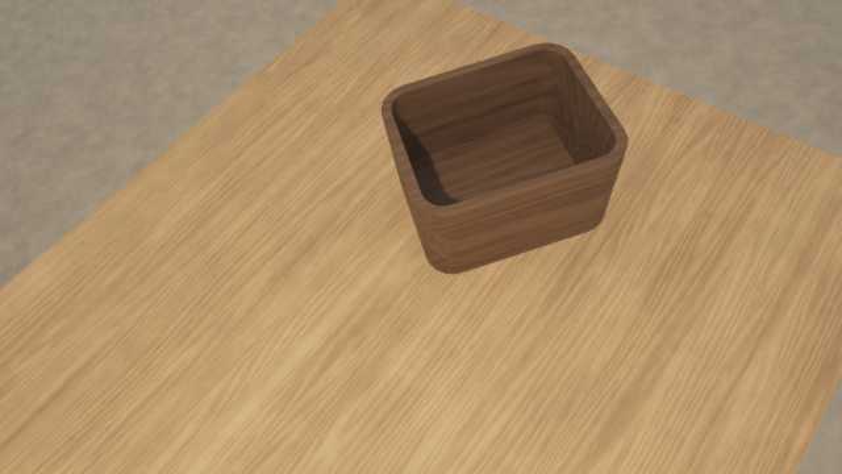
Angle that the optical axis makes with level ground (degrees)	60 degrees
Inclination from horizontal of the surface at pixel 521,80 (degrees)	90 degrees
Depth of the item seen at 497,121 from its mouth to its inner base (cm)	7.9 cm
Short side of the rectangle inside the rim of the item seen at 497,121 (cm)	10.8 cm
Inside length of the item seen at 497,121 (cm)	13.5 cm
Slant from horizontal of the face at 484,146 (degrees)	0 degrees
